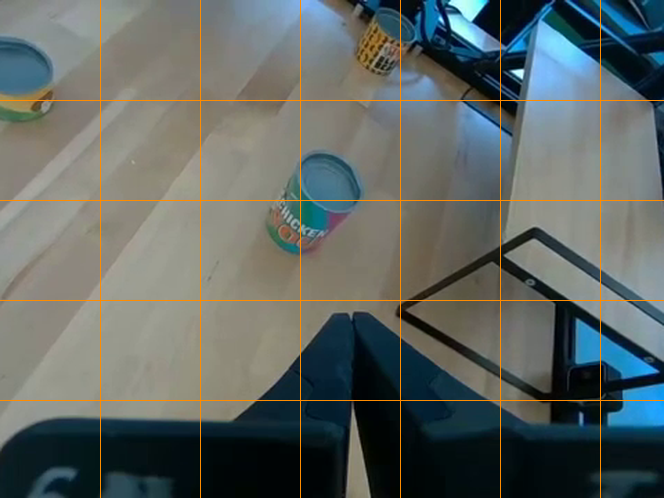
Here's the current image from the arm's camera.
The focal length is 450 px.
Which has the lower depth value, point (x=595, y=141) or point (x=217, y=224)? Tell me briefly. Point (x=217, y=224).
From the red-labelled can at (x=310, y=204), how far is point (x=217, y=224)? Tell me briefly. Roughly 10.0 centimeters in a straight line.
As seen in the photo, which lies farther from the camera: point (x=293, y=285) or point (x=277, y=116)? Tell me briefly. Point (x=277, y=116), I'd say.
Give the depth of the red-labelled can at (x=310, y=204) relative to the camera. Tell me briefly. The red-labelled can at (x=310, y=204) sits about 38.0 centimeters away.
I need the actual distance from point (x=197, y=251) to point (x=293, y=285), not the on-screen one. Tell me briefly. Close to 9.6 centimeters.
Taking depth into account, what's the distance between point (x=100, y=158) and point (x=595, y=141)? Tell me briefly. Approximately 51.6 centimeters.
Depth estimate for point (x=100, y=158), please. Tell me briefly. Somewhere near 39.5 centimeters.
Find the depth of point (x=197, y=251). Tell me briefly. 39.9 centimeters or so.
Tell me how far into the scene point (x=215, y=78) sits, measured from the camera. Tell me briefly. 50.0 centimeters from the camera.
